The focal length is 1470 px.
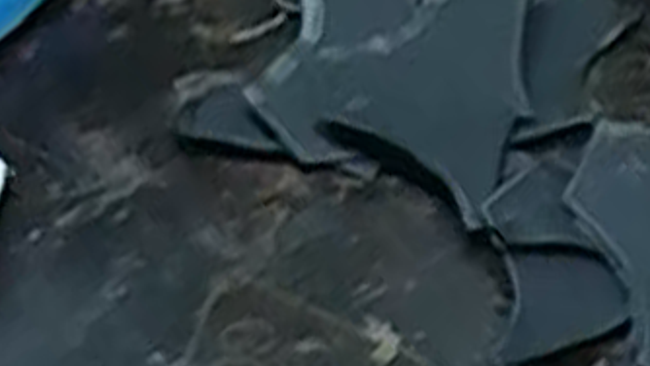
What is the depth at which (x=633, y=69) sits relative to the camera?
22.74 inches

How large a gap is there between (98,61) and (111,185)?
3.02 inches

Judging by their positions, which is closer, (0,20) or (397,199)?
(397,199)

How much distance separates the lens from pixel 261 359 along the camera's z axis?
1.609 feet

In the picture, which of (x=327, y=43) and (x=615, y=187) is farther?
(x=327, y=43)

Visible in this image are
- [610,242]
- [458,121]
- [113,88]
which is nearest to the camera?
[610,242]

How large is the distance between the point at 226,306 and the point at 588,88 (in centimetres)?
16.8

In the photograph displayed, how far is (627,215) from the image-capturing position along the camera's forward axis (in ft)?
1.617

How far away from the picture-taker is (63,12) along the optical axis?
64.5 cm

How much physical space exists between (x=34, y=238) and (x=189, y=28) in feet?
0.402

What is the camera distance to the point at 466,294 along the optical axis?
491 mm

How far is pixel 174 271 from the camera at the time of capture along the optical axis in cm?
52.9

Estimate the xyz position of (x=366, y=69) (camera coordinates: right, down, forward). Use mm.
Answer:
(16, -44, 570)

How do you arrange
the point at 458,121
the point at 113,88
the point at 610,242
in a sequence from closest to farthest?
1. the point at 610,242
2. the point at 458,121
3. the point at 113,88

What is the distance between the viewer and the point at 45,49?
2.080 ft

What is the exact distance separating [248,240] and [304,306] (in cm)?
4.1

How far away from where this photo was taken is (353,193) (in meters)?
0.541

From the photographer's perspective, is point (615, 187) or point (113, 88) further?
point (113, 88)

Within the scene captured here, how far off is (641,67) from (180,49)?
187mm

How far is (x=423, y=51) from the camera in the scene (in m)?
0.573

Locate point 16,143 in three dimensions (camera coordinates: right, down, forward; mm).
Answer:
(-118, -15, 583)

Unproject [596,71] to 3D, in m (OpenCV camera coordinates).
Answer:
(0.106, -0.044, 0.574)

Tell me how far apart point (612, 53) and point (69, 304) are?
231 millimetres
